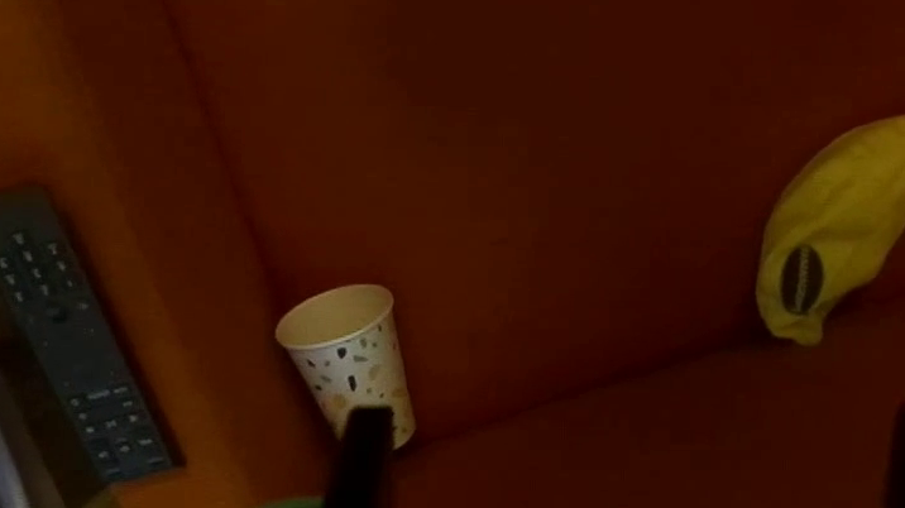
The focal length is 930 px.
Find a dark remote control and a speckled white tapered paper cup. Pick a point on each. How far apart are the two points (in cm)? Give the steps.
Dark remote control: at (27, 253), depth: about 46.7 cm
Speckled white tapered paper cup: at (335, 329), depth: about 68.9 cm
Difference in the image plane: about 12.9 cm
Depth difference = 68.9 - 46.7 = 22.2 cm
Total distance = sqrt(difference in the image plane^2 + depth difference^2) = sqrt(12.9^2 + 22.2^2) = 25.7 cm
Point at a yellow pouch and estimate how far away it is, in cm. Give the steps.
Pixel: (847, 206)
Opposite edges: (771, 330), (902, 116)
Apparent size = sqrt((902 - 771)^2 + (330 - 116)^2) = 251 px
Physical size: about 18.6 cm
Distance = focal length * physical size / apparent size = 930 * 18.6 / 251 = 68.9 cm
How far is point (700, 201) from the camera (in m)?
0.703
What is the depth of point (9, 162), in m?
0.478
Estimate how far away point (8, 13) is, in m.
0.463
